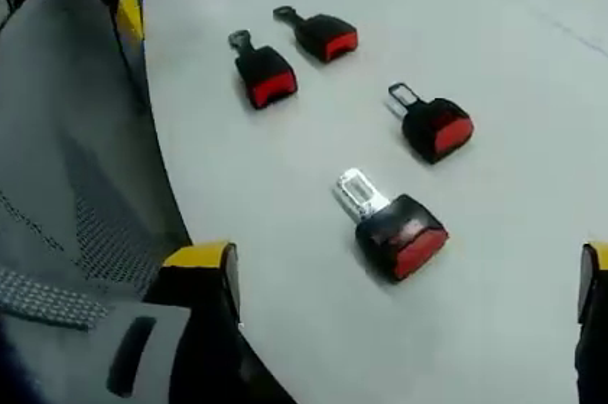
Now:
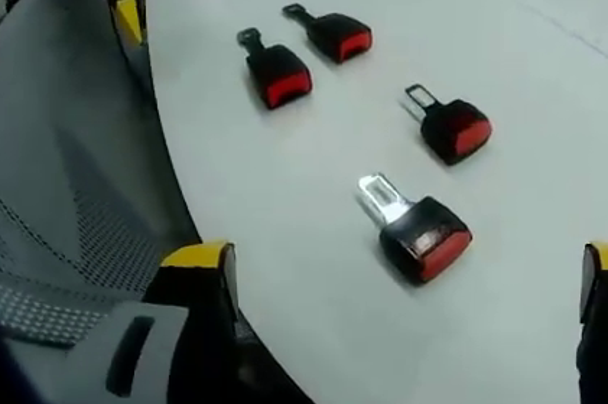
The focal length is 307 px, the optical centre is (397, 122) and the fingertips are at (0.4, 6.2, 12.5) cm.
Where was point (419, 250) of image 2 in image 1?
[394, 248]
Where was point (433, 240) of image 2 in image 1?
[408, 238]
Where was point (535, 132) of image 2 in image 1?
[520, 128]
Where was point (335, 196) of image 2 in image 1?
[316, 194]
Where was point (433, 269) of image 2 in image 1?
[408, 266]
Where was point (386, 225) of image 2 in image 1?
[362, 222]
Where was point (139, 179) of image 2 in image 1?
[134, 178]
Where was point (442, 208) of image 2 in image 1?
[418, 206]
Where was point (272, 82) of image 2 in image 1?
[258, 83]
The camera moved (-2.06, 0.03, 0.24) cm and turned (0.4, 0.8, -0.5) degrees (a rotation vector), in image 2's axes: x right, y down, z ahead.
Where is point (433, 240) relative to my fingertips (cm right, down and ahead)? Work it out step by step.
Same point in image 1: (408, 238)
Lens distortion: too large to triangulate
Depth by eye ≈ 19.5 cm
Right of the camera ≈ 2.5 cm
Down from the camera ≈ 8.0 cm
Offset = (right, down, depth) - fingertips = (2.5, 8.0, 19.5) - (0.4, 6.2, 12.5) = (2.1, 1.8, 7.0) cm
If I closed now, would that point be between the fingertips? no
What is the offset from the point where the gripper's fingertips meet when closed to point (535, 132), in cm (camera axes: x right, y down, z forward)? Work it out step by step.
Same point in image 1: (520, 128)
Lens distortion: too large to triangulate
Depth by eye ≈ 31.6 cm
Right of the camera ≈ 15.3 cm
Down from the camera ≈ 1.1 cm
Offset = (right, down, depth) - fingertips = (15.3, 1.1, 31.6) - (0.4, 6.2, 12.5) = (14.9, -5.1, 19.1) cm
If I closed now, would that point be between the fingertips? no
